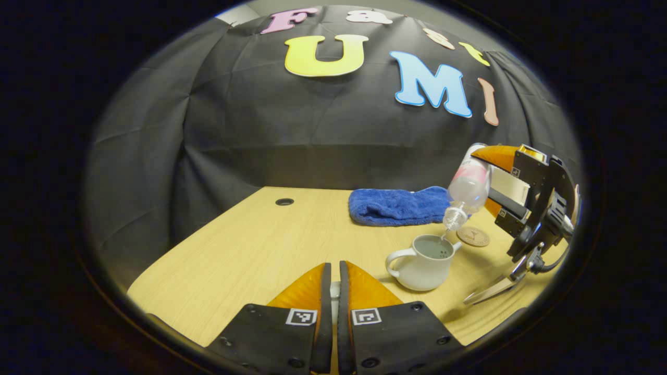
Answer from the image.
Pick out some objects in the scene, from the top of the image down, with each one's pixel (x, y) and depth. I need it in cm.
1. blue towel: [371, 207]; 39.3 cm
2. white ceramic mug: [426, 264]; 17.0 cm

